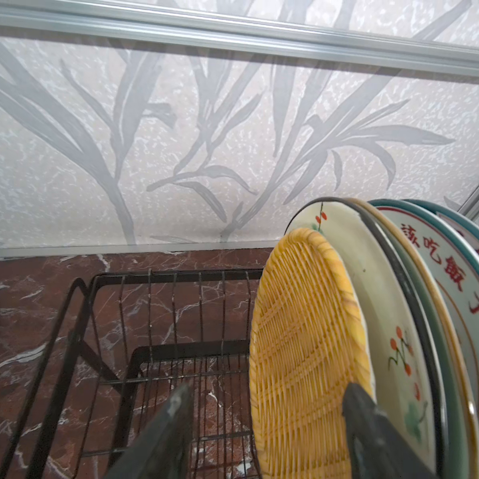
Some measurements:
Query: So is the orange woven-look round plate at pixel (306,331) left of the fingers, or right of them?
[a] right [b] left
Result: a
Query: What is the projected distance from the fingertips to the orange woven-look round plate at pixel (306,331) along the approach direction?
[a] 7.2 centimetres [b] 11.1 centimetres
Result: a
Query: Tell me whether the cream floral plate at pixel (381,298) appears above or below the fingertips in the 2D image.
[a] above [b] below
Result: a
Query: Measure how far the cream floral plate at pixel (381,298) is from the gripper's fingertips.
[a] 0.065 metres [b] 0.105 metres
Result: a
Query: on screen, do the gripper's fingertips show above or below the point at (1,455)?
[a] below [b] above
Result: b
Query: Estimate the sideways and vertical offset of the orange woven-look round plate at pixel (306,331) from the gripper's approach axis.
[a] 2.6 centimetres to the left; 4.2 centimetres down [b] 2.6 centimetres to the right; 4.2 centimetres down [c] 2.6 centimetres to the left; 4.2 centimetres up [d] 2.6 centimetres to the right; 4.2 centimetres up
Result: b
